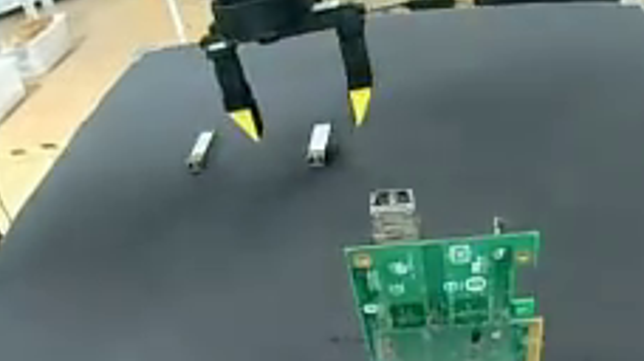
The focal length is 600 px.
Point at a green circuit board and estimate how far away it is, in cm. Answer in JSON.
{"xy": [450, 325], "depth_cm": 22.1}
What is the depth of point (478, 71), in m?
0.56
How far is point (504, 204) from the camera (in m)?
0.42
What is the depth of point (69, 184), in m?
0.54
